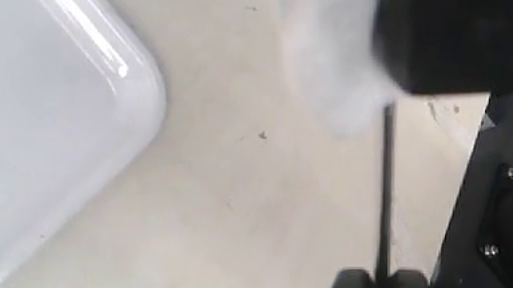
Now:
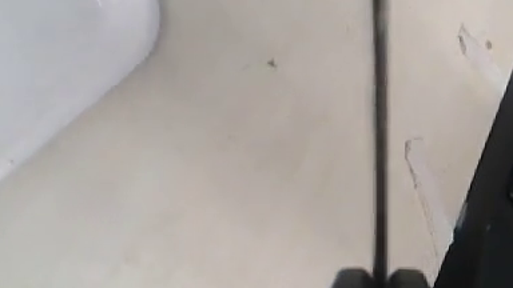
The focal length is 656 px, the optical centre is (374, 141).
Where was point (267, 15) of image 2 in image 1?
[258, 92]
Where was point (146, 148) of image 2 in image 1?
[152, 218]
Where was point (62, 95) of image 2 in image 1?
[81, 173]
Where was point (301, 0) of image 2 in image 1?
[287, 78]
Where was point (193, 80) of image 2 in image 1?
[193, 154]
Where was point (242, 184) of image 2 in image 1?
[237, 247]
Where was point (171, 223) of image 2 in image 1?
[175, 285]
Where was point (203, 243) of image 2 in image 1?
out of view
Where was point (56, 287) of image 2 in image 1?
out of view
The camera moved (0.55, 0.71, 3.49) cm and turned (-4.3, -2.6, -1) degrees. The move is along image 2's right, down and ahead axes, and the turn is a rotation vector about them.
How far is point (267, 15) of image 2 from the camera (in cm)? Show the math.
Same point in image 1: (258, 92)
Lens distortion: small
With the camera's turn undone = (258, 92) rotated by (4.3, 2.6, 1) degrees = (289, 41)
Parallax in y = 41 - 15 = 26 px
Pixels from centre = 41 - 141 = -100 px
Depth = (focal length · move down - pixels from centre · move ahead) / parallax = (656 · 0.71 - (-100) · 3.49) / 26 = (465.76 - (-349)) / 26 = 814.76 / 26 = 31.3 cm
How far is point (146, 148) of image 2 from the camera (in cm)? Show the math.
Same point in image 1: (152, 218)
Lens distortion: small
With the camera's turn undone = (152, 218) rotated by (4.3, 2.6, 1) degrees = (185, 164)
Parallax in x = 185 - 146 = 39 px
Pixels from centre = 185 - 374 = -189 px
Depth = (focal length · move right - pixels from centre · move ahead) / parallax = (656 · 0.55 - (-189) · 3.49) / 39 = (360.8 - (-659.61)) / 39 = 1020.41 / 39 = 26.2 cm
